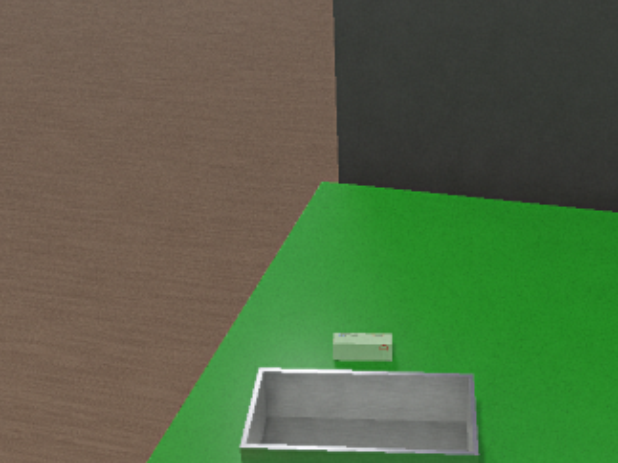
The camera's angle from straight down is 59°.
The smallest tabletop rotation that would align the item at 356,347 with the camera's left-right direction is 6°.
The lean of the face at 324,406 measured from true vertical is 0°.
